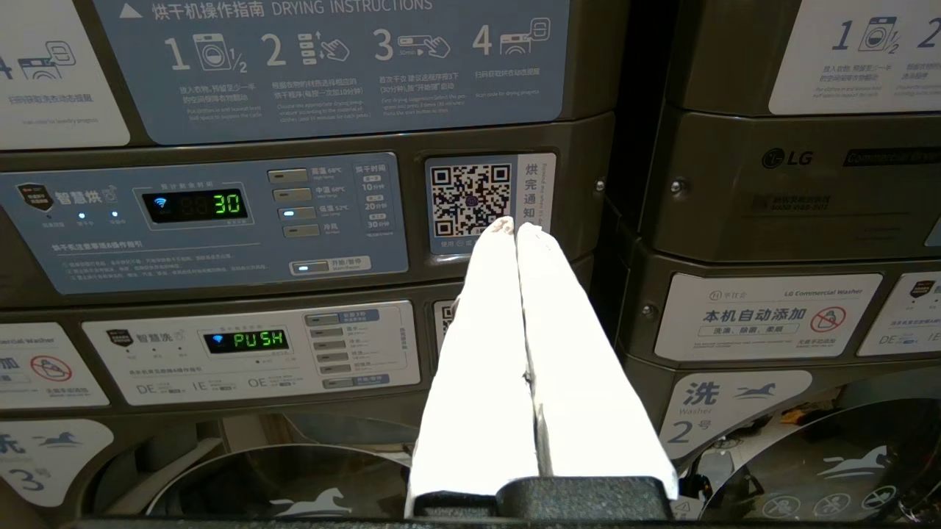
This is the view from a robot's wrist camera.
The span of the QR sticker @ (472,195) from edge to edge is 6.2 cm.
